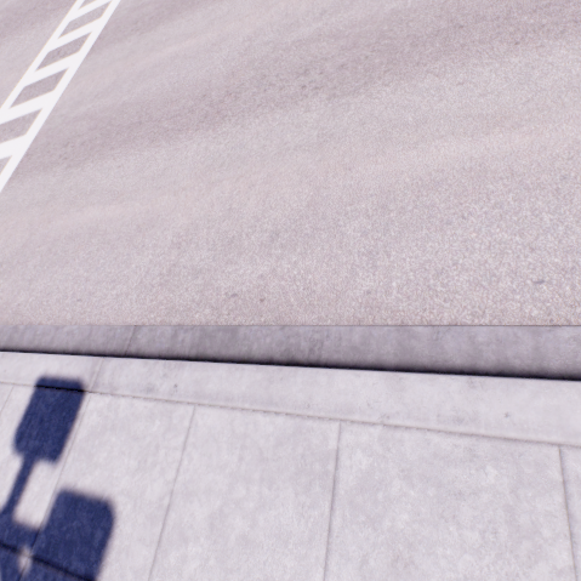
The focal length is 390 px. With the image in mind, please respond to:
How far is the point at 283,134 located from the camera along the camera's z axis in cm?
463

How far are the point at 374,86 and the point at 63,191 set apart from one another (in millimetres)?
5309

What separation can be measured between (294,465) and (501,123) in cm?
332

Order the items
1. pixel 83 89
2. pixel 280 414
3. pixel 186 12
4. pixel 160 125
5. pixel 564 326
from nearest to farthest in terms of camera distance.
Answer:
pixel 564 326
pixel 280 414
pixel 160 125
pixel 186 12
pixel 83 89

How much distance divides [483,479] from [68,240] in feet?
19.3

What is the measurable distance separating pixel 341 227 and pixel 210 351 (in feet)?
5.49

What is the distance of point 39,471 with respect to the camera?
3765 mm

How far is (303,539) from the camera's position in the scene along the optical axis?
2.49 meters

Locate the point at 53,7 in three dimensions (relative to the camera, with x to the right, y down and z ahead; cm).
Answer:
(-801, -965, 1300)

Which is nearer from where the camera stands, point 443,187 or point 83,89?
point 443,187

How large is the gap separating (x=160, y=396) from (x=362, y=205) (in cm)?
246

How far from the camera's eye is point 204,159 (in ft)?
16.9

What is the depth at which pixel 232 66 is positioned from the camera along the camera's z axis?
590 cm

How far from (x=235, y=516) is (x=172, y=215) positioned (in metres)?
3.47

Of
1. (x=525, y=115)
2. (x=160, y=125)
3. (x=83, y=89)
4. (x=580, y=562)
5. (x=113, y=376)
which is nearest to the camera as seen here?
(x=580, y=562)

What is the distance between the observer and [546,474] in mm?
2039

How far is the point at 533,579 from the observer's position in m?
1.92

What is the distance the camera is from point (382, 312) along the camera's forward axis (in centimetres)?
311

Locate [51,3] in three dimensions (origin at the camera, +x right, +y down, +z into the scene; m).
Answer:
(-8.42, -10.21, 13.50)

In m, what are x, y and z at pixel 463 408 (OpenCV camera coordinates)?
(1.04, 0.69, 2.32)

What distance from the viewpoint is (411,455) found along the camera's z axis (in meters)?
2.38

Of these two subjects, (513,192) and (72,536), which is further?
(72,536)
